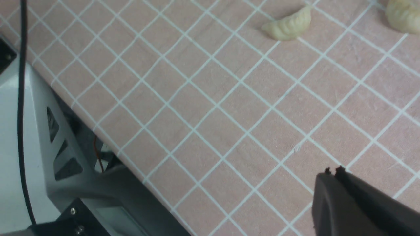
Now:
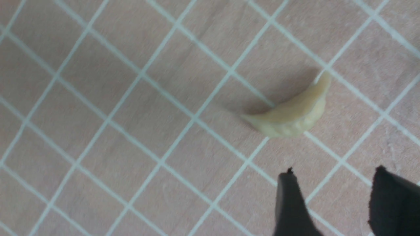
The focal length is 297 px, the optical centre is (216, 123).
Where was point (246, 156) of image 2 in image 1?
[263, 53]
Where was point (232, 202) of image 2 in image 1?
[252, 80]
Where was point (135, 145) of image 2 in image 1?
[198, 47]
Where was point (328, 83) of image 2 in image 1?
[313, 12]
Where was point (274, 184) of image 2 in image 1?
[280, 69]
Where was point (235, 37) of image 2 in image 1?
out of view
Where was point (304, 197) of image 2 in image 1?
[299, 76]
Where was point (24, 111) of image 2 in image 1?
[139, 30]
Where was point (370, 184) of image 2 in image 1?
[341, 68]
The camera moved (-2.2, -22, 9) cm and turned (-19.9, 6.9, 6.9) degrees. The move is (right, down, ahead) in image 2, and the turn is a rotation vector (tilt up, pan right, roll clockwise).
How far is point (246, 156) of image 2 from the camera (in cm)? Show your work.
Match in image 1: (263, 53)
Lens distortion: small
Without the rotation = (263, 53) rotated by (19.9, -6.9, -6.9) degrees = (214, -73)
Parallax in y = -73 - 156 = -229 px
Pixels from centre = -73 - 123 = -196 px
Depth = (focal length * move down - pixels from centre * move ahead) / parallax = (297 * (-22) - (-196) * 9) / (-229) = (-6534 - (-1764)) / (-229) = -4770 / (-229) = 20.8 cm
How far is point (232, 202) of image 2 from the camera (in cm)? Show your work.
Match in image 1: (252, 80)
Lens distortion: small
Without the rotation = (252, 80) rotated by (19.9, -6.9, -6.9) degrees = (205, -37)
Parallax in y = -37 - 202 = -239 px
Pixels from centre = -37 - 123 = -160 px
Depth = (focal length * move down - pixels from centre * move ahead) / parallax = (297 * (-22) - (-160) * 9) / (-239) = (-6534 - (-1440)) / (-239) = -5094 / (-239) = 21.3 cm
